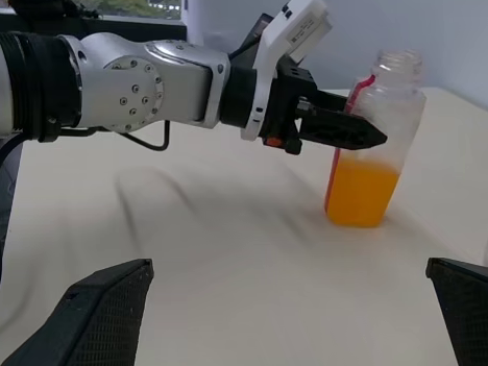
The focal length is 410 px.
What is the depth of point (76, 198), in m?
0.392
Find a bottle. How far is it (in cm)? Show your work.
Location: (387, 97)
Endpoints: (350, 225), (401, 51)
Span in pixels = √((401 − 350)² + (225 − 51)²) = 181 px
Real span ≈ 15.7 cm
Distance = focal length × real span / span in pixels = 410 × 15.7 / 181 = 35.6 cm
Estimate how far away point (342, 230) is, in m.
0.393
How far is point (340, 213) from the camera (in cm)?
39.1
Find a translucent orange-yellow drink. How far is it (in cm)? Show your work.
Location: (362, 185)
Endpoints: (328, 185), (389, 200)
Span in pixels = √((389 − 328)² + (200 − 185)²) = 63 px
Real span ≈ 6.1 cm
Distance = focal length × real span / span in pixels = 410 × 6.1 / 63 = 39.7 cm
